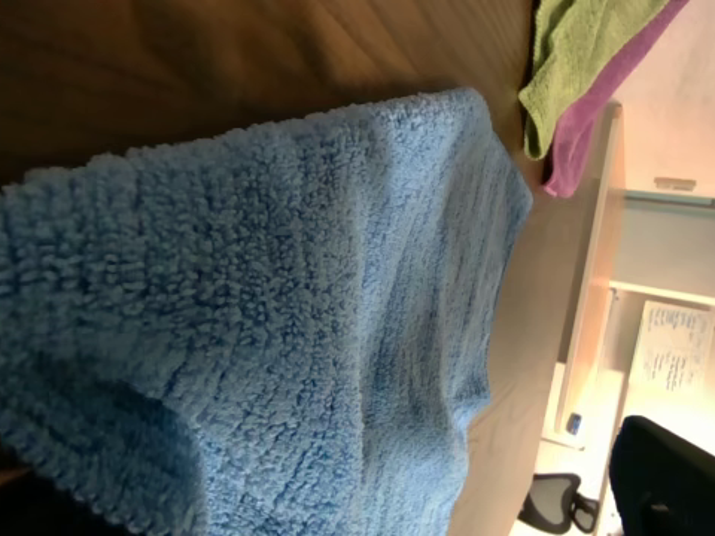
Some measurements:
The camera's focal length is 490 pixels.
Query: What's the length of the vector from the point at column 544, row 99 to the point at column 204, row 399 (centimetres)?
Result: 29.8 cm
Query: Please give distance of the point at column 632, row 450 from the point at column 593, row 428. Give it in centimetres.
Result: 394.8 cm
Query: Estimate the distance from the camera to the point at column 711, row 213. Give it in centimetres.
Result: 289.9 cm
